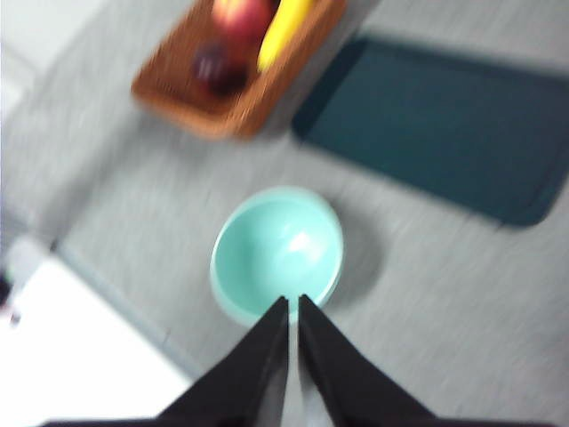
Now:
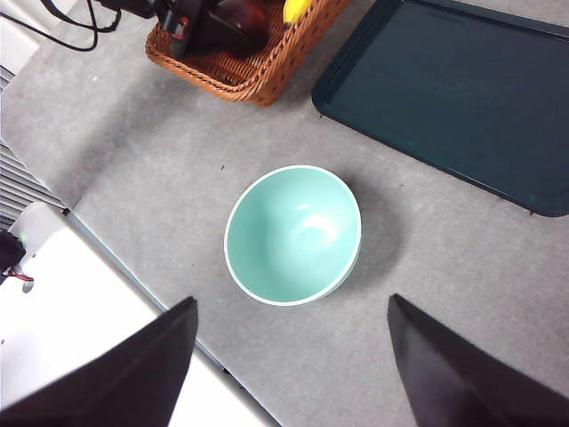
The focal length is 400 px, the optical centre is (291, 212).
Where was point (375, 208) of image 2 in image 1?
[355, 229]
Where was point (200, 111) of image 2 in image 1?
[185, 145]
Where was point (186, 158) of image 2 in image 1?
[172, 190]
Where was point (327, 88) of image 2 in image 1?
[305, 119]
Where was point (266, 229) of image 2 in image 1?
[252, 254]
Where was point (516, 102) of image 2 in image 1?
[477, 126]
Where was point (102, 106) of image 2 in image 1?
[89, 144]
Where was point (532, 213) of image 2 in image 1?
[499, 226]
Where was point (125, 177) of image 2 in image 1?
[112, 210]
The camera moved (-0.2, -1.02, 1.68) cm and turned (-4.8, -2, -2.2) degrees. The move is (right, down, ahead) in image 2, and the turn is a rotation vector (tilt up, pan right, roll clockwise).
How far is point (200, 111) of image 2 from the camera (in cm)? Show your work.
Same point in image 1: (185, 145)
Lens distortion: small
With the camera's turn undone = (185, 145) rotated by (4.8, 2, 2.2) degrees = (201, 107)
Parallax in y = 107 - 111 = -4 px, too small to triangulate
Depth ≈ 48.7 cm
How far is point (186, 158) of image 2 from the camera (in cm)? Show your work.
Same point in image 1: (172, 190)
Lens distortion: small
With the camera's turn undone = (172, 190) rotated by (4.8, 2, 2.2) degrees = (188, 152)
Parallax in y = 152 - 158 = -6 px, too small to triangulate
Depth ≈ 46.8 cm
